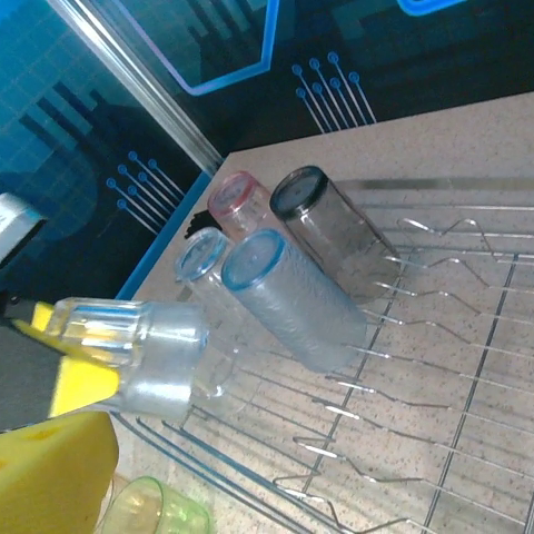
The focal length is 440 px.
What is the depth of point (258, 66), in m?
0.730
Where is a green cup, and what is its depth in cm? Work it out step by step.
Position in the image: (147, 506)
Edges: (110, 505), (200, 505)
Apparent span = 200 - 110 = 90 px
Physical span ≈ 8.2 cm
Distance from the camera = focal length × physical span / apparent span = 440 × 8.2 / 90 = 40.1 cm
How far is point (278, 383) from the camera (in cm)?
48.9
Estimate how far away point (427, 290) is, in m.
0.468
